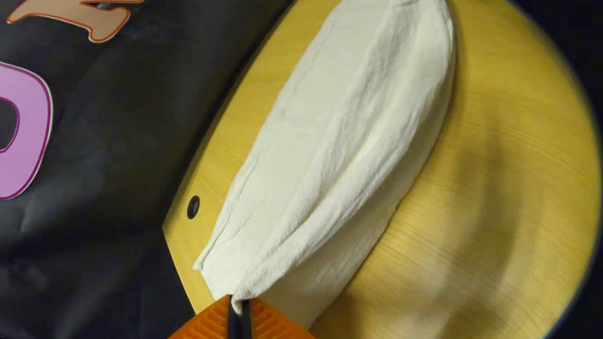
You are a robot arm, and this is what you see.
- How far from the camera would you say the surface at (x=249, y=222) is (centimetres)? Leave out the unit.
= 32.2
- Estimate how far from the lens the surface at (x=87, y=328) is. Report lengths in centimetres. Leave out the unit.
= 28.9
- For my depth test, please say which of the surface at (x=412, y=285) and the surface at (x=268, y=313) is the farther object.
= surface at (x=412, y=285)
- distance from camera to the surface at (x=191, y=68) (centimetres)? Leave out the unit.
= 47.0
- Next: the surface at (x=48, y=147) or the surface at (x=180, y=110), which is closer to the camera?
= surface at (x=48, y=147)
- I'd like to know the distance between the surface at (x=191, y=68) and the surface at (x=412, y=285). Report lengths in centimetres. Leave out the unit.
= 58.6
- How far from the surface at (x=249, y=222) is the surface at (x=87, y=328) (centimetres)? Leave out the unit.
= 57.9
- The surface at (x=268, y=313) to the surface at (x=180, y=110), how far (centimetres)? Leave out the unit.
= 52.7
